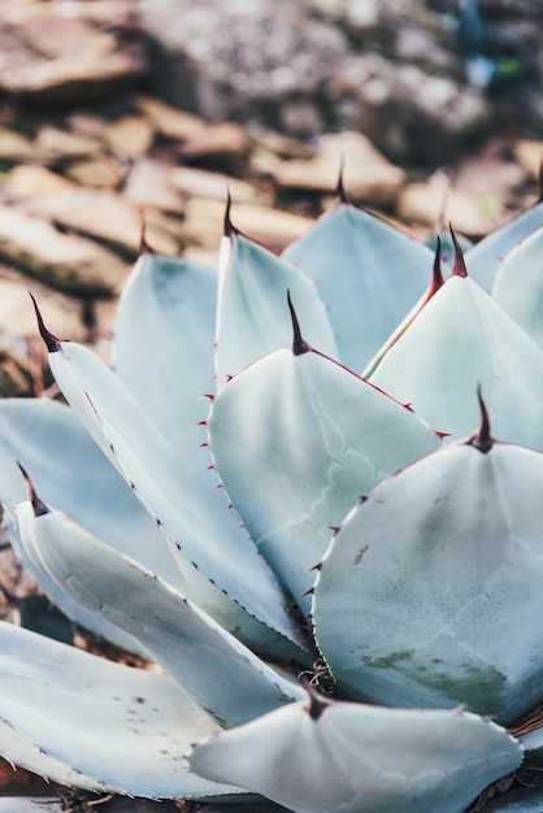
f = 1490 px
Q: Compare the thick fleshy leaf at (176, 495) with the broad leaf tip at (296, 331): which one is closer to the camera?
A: broad leaf tip
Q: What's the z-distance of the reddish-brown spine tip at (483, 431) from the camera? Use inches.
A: 19.5
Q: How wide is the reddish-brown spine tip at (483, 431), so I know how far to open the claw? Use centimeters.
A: 0.7
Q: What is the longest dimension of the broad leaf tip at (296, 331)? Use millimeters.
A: 24
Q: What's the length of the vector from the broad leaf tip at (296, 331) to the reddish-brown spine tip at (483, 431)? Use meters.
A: 0.087
